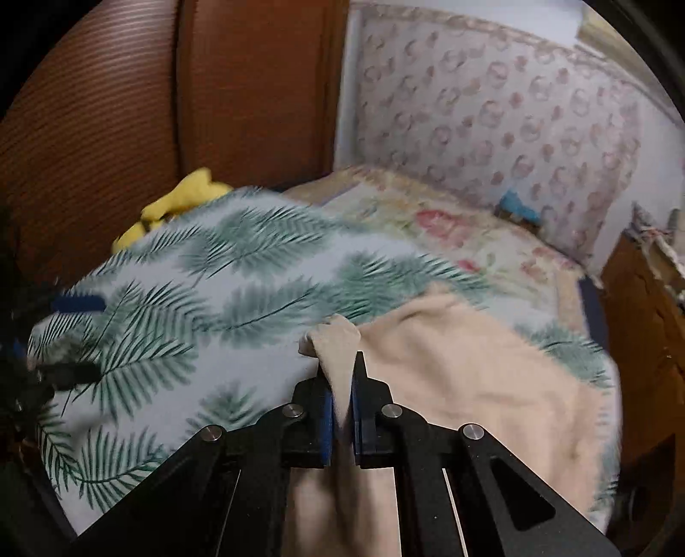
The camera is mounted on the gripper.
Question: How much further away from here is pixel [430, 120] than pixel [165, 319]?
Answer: The depth of pixel [430, 120] minus the depth of pixel [165, 319] comes out to 51.4 inches.

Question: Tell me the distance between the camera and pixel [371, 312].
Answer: The distance from the camera to pixel [371, 312] is 10.3 inches.

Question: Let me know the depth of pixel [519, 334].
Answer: Pixel [519, 334] has a depth from the camera of 9.8 inches.

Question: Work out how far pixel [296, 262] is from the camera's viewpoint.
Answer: Pixel [296, 262] sits 12.1 inches from the camera.

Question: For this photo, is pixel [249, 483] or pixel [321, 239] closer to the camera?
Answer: Of pixel [249, 483] and pixel [321, 239], the lower depth value goes to pixel [249, 483].

